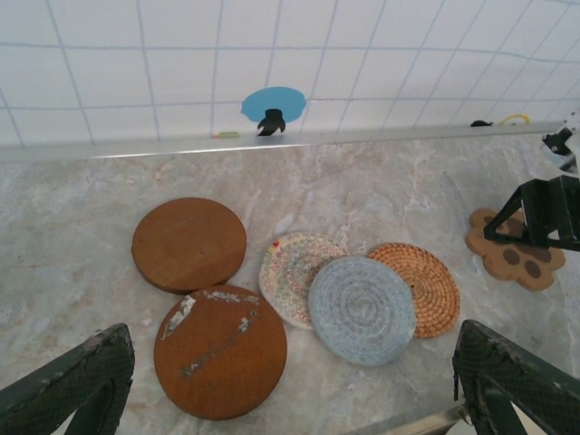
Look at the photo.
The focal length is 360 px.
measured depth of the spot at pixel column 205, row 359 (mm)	285
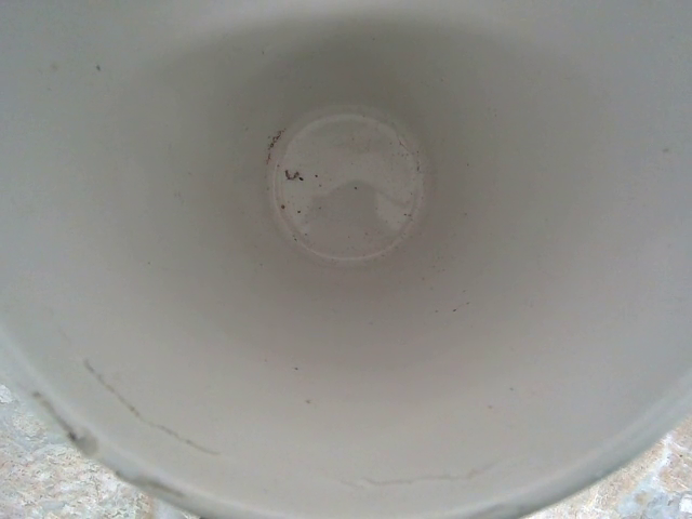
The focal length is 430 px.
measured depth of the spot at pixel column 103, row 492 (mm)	154
